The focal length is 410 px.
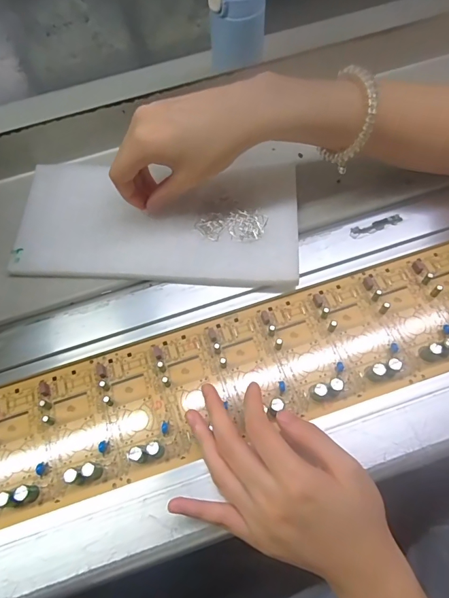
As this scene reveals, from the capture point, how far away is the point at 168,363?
31.6 centimetres

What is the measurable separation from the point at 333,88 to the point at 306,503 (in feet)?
0.90

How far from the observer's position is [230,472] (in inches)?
9.89

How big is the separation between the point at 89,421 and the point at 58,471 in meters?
0.04

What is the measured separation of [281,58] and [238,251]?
22.30 inches

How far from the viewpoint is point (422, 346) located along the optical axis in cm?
31.2

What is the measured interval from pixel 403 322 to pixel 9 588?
0.32 meters

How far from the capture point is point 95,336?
1.047 feet

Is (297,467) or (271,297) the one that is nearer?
(297,467)

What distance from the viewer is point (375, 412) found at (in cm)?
28.2

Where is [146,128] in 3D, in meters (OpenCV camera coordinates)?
(-0.053, -0.117, 0.276)

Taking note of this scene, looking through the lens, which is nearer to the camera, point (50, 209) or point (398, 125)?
point (398, 125)

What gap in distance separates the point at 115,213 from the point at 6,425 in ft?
0.62

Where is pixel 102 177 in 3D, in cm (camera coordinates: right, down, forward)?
(-11.4, -11.4, 37.6)

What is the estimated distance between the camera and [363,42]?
74.1 cm

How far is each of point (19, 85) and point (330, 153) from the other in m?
2.01

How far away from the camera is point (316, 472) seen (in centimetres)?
23.6

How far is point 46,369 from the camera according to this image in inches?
12.42

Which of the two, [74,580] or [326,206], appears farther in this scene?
[326,206]

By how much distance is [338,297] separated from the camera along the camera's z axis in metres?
0.34

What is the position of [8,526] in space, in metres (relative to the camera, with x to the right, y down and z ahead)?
(-0.142, 0.150, 0.268)

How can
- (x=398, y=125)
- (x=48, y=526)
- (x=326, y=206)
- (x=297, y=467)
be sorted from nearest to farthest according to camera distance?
1. (x=297, y=467)
2. (x=48, y=526)
3. (x=398, y=125)
4. (x=326, y=206)

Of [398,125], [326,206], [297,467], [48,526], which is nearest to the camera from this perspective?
[297,467]
